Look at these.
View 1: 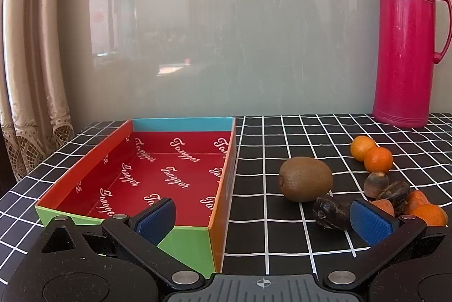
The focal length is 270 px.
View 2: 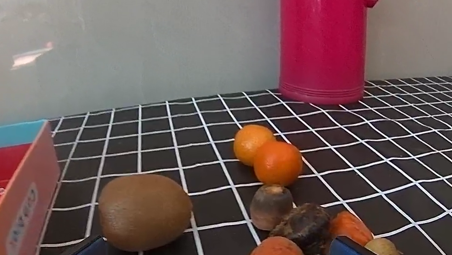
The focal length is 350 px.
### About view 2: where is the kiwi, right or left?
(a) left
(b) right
a

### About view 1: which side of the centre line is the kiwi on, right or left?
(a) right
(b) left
a

